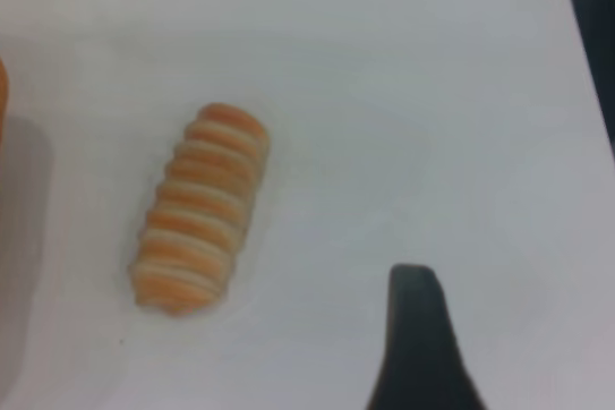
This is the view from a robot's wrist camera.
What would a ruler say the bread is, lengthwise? 14.1 cm
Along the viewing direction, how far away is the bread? 42.5 cm
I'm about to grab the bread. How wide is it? 6.1 cm
